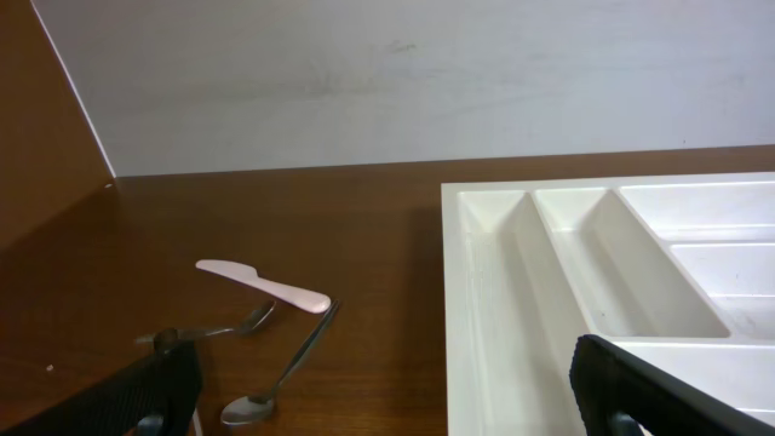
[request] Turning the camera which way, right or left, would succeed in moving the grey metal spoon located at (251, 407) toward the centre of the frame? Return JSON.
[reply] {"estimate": "left"}
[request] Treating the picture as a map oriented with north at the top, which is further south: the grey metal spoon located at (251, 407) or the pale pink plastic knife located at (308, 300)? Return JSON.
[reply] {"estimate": "the grey metal spoon"}
